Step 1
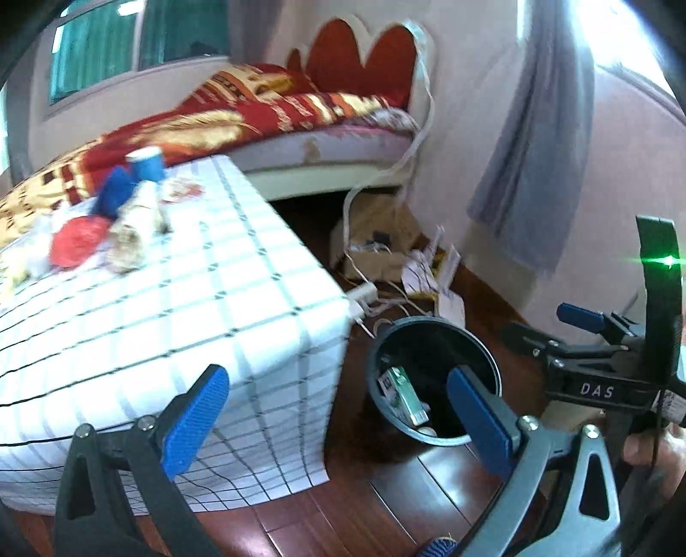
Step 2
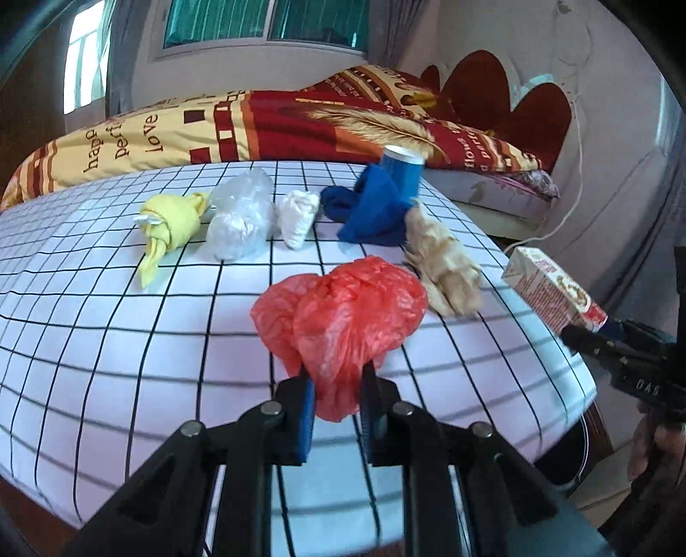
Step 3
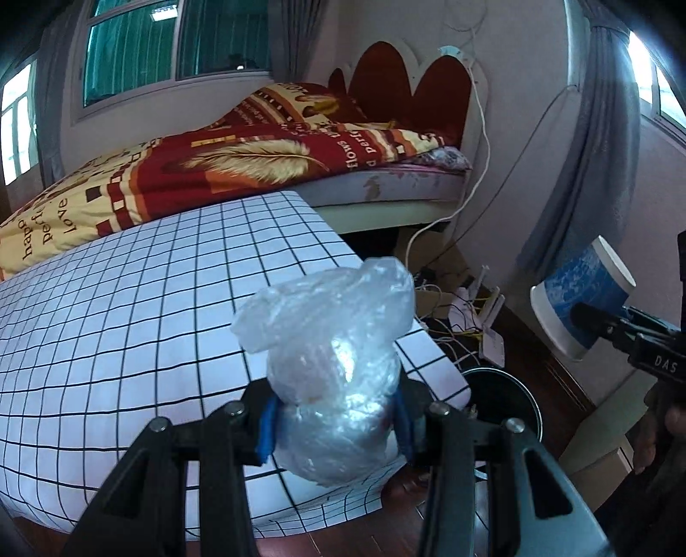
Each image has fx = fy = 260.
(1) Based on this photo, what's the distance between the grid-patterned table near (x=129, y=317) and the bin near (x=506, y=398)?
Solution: 69 cm
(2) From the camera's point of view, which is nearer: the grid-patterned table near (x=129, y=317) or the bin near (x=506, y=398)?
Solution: The grid-patterned table
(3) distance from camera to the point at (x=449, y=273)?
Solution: 92 cm
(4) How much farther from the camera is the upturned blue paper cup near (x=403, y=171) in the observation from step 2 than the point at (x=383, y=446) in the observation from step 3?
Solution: 21 cm
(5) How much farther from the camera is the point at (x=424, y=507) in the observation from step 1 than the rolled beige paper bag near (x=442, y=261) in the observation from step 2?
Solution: 19 cm
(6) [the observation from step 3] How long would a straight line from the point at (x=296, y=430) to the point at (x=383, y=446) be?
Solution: 3 cm
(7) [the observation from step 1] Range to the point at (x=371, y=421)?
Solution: 55 cm
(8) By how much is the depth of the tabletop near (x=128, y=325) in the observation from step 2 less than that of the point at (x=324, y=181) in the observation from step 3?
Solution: 48 cm
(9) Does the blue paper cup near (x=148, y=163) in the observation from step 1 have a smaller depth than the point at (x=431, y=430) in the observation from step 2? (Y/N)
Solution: N
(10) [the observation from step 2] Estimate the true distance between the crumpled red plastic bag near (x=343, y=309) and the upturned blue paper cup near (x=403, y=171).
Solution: 26 cm
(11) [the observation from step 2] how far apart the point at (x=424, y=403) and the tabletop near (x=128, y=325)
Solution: 22 cm
